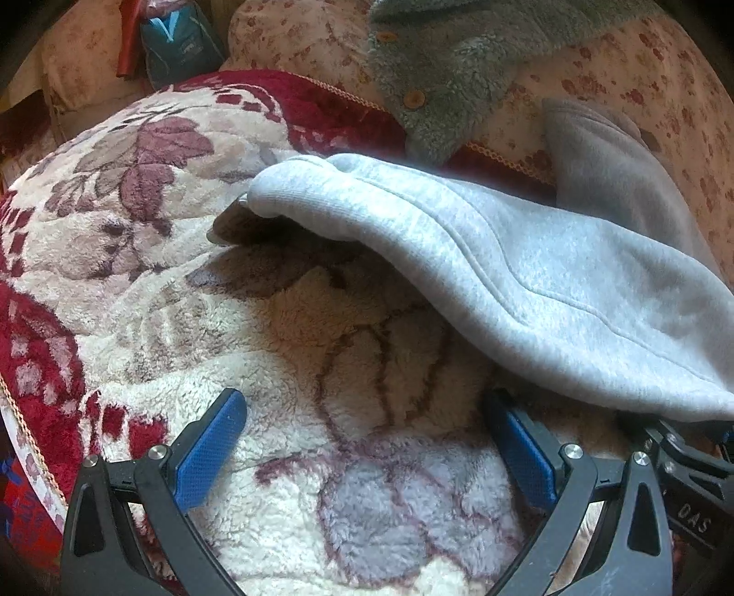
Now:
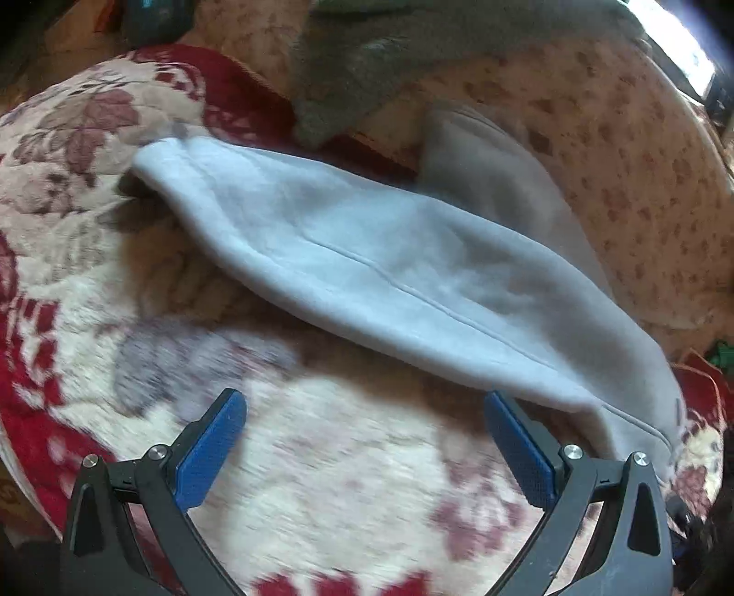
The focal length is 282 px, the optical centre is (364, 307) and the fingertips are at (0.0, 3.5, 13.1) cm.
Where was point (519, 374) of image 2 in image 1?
[707, 399]
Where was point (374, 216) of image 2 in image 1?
[568, 249]
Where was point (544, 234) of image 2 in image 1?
[687, 244]
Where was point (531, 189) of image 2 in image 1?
[666, 196]
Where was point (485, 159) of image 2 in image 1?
[626, 168]
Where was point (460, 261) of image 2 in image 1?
[643, 289]
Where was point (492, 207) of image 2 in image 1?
[642, 222]
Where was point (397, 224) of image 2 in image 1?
[593, 257]
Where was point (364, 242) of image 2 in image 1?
[576, 285]
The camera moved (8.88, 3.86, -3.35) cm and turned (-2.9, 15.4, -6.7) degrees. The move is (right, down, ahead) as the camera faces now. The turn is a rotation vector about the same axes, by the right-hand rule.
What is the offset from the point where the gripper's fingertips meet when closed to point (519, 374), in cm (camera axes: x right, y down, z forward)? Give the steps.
Same point in image 1: (707, 399)
Lens distortion: too large to triangulate
Depth by eye ≈ 14.8 cm
Right of the camera ≈ 9.4 cm
Down from the camera ≈ 4.0 cm
From the fingertips = (right, down, depth) − fingertips = (9.4, 4.0, 14.8) − (0.0, 3.5, 13.1) = (9.4, 0.5, 1.7) cm
Is that point where the fingertips would close? no
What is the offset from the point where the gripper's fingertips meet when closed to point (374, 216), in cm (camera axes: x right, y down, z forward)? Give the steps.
Same point in image 1: (568, 249)
Lens distortion: too large to triangulate
Depth by eye ≈ 20.5 cm
Right of the camera ≈ 0.7 cm
Down from the camera ≈ -6.9 cm
From the fingertips = (right, down, depth) − fingertips = (0.7, -6.9, 20.5) − (0.0, 3.5, 13.1) = (0.7, -10.4, 7.4) cm
Is that point where the fingertips would close? no
